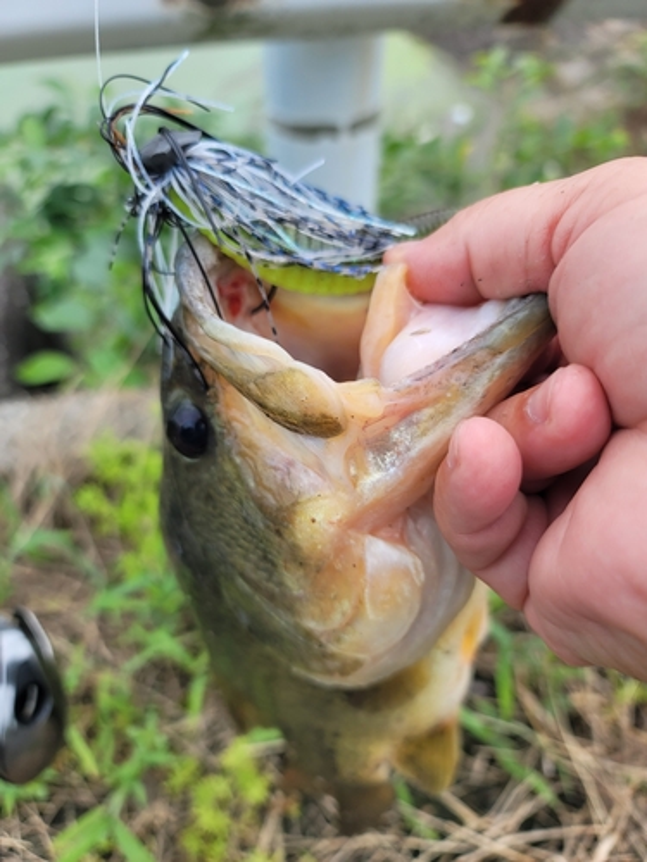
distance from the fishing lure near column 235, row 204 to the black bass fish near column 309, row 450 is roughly 0.065 m
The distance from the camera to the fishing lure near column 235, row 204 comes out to 0.314 m.
